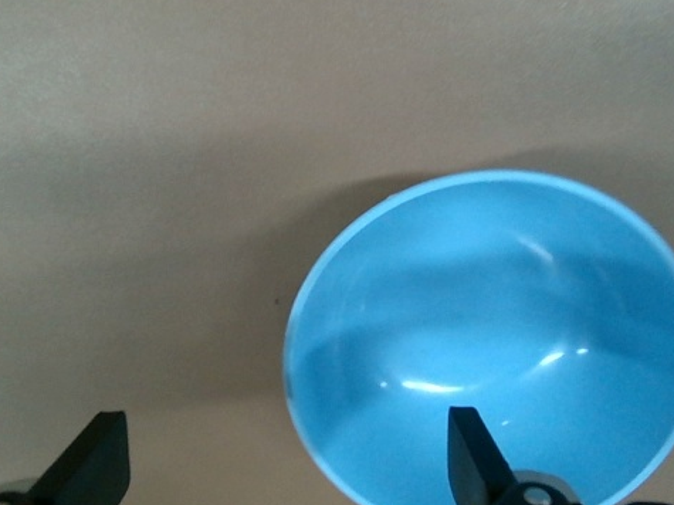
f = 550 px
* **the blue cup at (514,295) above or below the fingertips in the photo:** above
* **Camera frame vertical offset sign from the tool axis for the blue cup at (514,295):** up
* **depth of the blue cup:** 218 mm
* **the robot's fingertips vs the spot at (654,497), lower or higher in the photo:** higher
